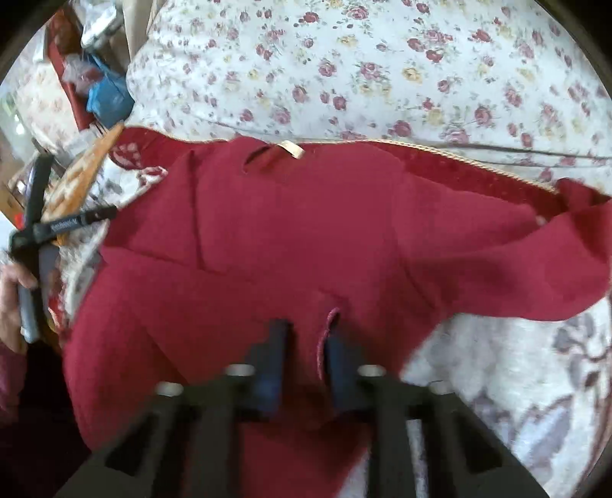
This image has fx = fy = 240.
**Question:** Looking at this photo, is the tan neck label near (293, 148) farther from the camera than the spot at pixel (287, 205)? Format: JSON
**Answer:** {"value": true}

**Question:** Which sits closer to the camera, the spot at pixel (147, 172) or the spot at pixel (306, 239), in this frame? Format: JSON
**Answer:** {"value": "spot at pixel (306, 239)"}

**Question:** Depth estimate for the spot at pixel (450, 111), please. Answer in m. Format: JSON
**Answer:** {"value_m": 0.203}

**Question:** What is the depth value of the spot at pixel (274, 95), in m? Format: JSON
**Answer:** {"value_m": 0.306}

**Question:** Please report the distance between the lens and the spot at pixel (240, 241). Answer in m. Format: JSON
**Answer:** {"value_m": 0.184}

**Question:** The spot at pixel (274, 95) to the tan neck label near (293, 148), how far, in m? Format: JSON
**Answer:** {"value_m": 0.132}

